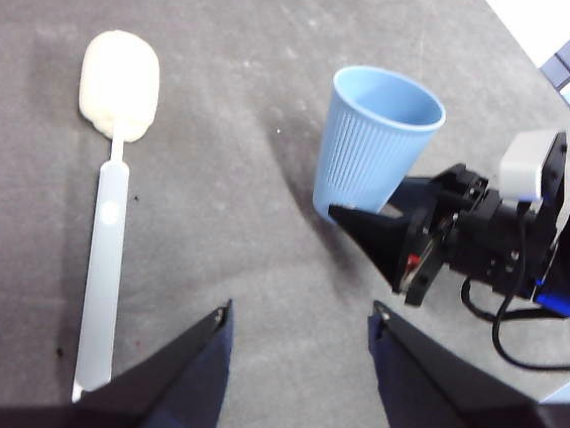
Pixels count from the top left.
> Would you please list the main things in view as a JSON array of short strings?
["light blue cup", "white brush with a long handle", "black robotic gripper with a cable", "dark gripper fingers at the bottom edge", "grey surface"]
> How do the spot at 187,153 and the spot at 477,258 compare, which is closer to the camera?
the spot at 477,258
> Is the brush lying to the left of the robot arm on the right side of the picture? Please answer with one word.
Yes
> How far off is the cup brush at 106,244 from the spot at 477,258?
24.5 cm
> How much distance separates the camera from the cup brush at 106,244?
29.5 cm
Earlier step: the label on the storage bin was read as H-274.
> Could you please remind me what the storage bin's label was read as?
It was H-274
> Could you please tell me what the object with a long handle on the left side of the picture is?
A white brush
